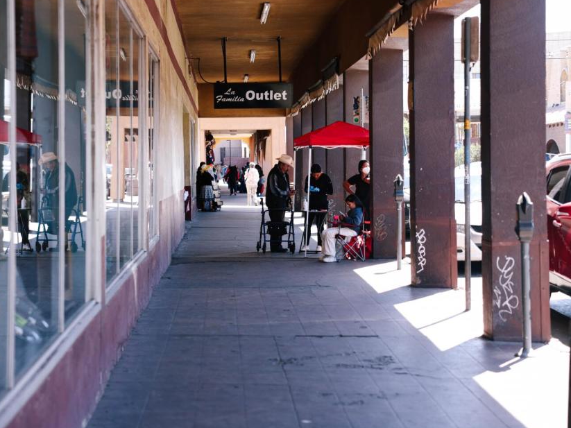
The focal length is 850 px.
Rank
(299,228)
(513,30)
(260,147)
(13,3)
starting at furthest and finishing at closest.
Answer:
(260,147)
(299,228)
(513,30)
(13,3)

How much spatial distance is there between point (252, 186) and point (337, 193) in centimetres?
1296

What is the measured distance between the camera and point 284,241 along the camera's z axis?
51.1 feet

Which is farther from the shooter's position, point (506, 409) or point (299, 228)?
point (299, 228)

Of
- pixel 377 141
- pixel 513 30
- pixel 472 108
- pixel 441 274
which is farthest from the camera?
pixel 472 108

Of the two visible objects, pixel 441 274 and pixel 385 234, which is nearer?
pixel 441 274

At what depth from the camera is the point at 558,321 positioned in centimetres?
918

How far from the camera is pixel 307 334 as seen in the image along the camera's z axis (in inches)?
316

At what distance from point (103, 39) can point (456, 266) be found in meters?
6.04

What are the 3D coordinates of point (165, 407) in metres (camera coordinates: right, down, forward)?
(-0.79, 1.28, 5.58)

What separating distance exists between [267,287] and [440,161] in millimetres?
2745

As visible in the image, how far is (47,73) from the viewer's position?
16.7ft

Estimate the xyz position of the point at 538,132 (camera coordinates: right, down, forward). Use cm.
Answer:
(224, -72, 753)

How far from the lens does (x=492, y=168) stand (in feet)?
24.7

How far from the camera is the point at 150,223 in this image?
10.8 metres

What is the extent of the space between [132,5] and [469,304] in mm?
4690

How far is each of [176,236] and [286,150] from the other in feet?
49.2

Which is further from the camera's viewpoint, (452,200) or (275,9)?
(275,9)

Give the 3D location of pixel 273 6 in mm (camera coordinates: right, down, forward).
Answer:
(-219, -3850, 15709)

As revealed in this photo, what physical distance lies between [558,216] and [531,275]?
1.86 meters

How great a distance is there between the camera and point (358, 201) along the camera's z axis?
13654 mm

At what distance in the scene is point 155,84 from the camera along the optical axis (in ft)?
36.5

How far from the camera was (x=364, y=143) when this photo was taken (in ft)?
47.8
